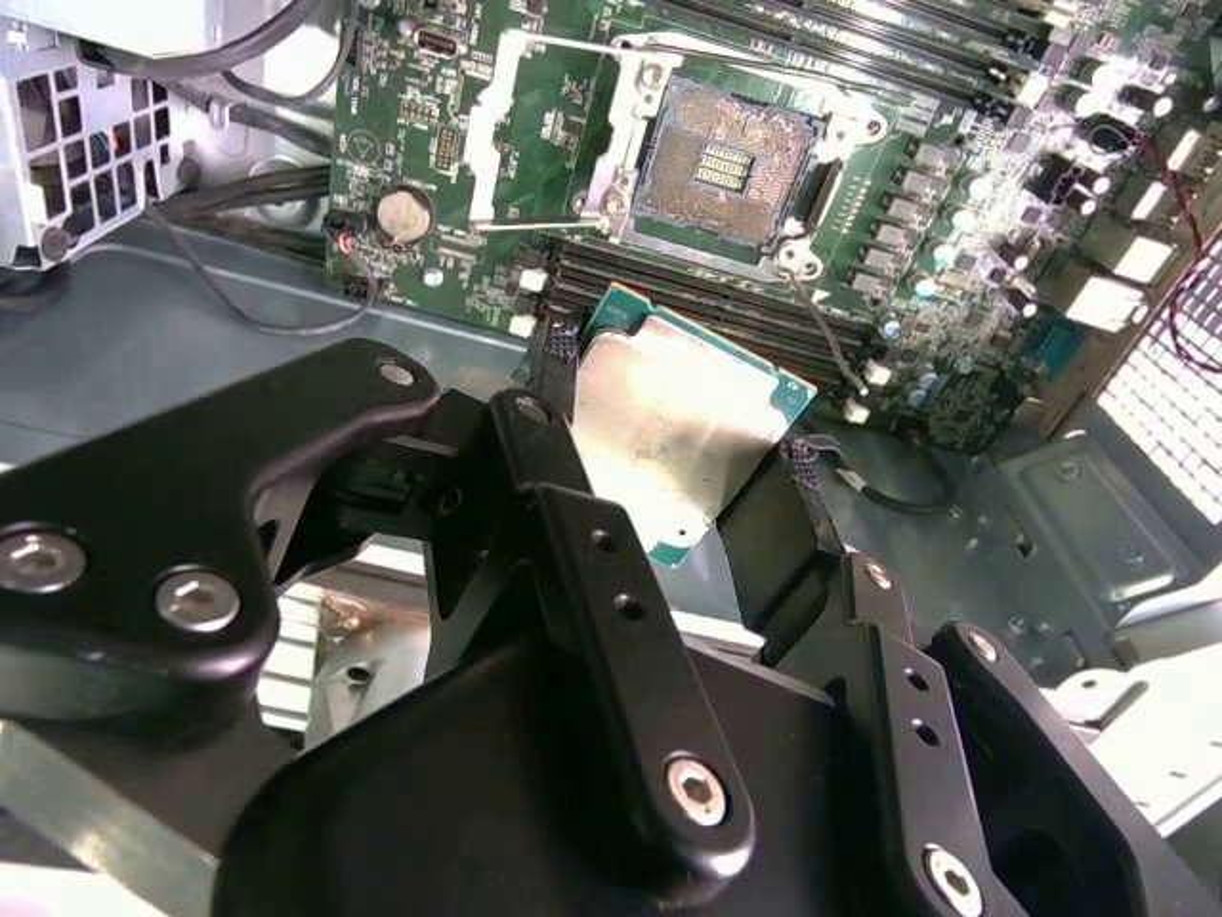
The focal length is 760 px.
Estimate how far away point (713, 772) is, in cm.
6.6
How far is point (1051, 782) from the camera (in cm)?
9.2
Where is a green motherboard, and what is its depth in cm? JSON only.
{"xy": [936, 172], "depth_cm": 28.0}
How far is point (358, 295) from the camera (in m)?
0.315
